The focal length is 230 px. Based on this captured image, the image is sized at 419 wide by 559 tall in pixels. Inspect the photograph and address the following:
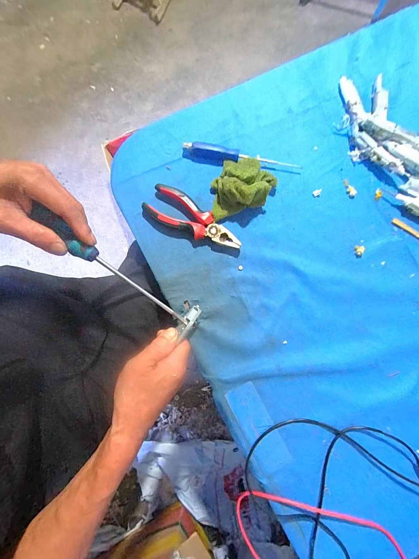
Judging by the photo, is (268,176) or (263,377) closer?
(263,377)

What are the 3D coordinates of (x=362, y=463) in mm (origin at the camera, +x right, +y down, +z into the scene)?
(200, 240, 303)

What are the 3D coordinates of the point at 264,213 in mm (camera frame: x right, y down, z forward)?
(88, -105, 368)

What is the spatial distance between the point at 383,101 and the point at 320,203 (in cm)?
21.0

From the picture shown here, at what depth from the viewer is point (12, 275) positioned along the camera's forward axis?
404mm

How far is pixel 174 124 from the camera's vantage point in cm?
38.8

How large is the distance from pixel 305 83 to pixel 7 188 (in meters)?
0.486

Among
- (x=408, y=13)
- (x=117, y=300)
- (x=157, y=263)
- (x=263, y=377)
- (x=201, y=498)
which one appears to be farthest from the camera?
(x=201, y=498)

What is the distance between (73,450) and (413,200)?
1.984 ft

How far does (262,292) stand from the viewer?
344 mm

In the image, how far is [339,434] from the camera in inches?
12.11

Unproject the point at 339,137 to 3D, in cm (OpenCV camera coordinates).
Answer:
(21.9, -23.9, 39.1)

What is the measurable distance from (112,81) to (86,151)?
43.3 centimetres

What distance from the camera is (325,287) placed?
34.5 cm

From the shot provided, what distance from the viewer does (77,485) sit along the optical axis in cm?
24.4

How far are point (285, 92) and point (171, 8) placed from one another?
4.813 feet

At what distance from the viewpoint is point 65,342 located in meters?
0.354

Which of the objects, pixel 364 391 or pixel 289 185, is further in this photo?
pixel 289 185

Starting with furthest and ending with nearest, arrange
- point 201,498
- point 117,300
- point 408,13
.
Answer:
point 201,498 > point 408,13 > point 117,300

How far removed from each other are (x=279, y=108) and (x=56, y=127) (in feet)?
3.936

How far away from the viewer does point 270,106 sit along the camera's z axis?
0.396 meters

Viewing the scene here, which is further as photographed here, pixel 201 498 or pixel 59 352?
pixel 201 498

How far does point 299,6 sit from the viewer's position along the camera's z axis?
1.339m
